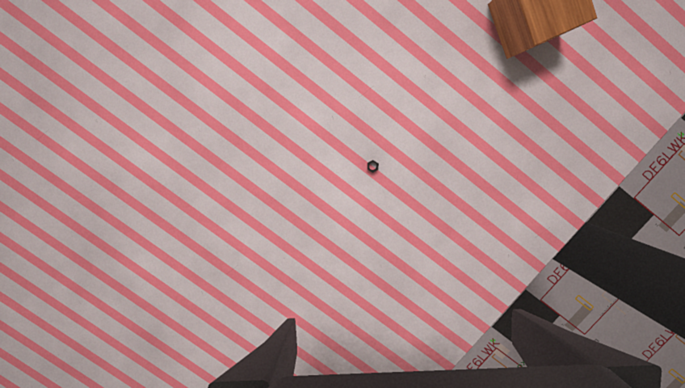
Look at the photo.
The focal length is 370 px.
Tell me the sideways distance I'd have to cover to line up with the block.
Right 0.108 m.

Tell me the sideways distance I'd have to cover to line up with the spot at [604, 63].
Right 0.191 m.

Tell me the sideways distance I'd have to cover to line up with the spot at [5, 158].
Left 0.327 m.

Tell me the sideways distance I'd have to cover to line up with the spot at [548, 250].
Right 0.158 m.

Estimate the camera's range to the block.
About 0.258 m.

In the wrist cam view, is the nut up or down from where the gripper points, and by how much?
Up 0.064 m.

